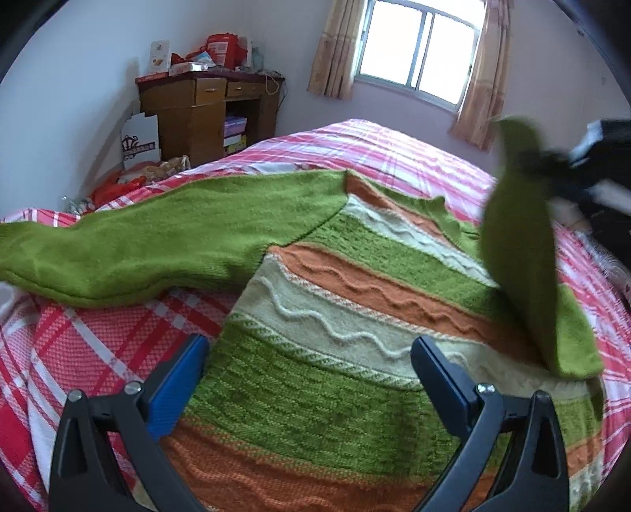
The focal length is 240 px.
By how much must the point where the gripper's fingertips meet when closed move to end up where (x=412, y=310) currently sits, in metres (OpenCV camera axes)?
(0.067, -0.008, 0.011)

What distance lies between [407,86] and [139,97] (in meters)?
2.055

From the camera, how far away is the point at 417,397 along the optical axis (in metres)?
0.098

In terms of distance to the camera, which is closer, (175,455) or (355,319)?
(175,455)

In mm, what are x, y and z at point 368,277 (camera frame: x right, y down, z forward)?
(39, 6, 152)

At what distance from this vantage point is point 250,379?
92mm

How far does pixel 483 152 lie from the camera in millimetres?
1486

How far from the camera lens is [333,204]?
198mm

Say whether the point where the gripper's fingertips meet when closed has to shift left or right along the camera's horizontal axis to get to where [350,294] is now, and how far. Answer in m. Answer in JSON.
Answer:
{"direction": "right", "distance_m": 0.025}

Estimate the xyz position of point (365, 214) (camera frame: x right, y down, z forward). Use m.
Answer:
(0.051, -0.048, 0.205)

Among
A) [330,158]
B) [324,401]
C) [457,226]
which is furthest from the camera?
[330,158]

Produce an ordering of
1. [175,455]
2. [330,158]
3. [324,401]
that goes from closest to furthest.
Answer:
[175,455], [324,401], [330,158]

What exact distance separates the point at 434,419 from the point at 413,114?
7.141ft

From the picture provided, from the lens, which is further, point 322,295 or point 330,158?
point 330,158

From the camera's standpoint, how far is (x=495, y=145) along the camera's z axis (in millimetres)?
1383

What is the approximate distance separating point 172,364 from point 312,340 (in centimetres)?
6.5

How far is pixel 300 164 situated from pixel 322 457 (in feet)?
0.940

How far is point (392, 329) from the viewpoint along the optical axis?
12.7cm

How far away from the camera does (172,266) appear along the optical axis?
0.114 meters

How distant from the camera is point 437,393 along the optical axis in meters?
0.075

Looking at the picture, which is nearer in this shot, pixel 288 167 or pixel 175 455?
pixel 175 455

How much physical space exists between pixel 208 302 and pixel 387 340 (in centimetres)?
9.8

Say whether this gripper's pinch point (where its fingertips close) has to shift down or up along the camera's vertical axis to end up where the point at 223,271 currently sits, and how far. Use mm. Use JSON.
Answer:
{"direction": "up", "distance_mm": 33}

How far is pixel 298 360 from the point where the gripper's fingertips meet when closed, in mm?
27

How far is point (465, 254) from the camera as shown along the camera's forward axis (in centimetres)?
22.0

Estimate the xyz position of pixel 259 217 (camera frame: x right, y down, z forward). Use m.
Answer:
(-0.036, -0.037, 0.173)
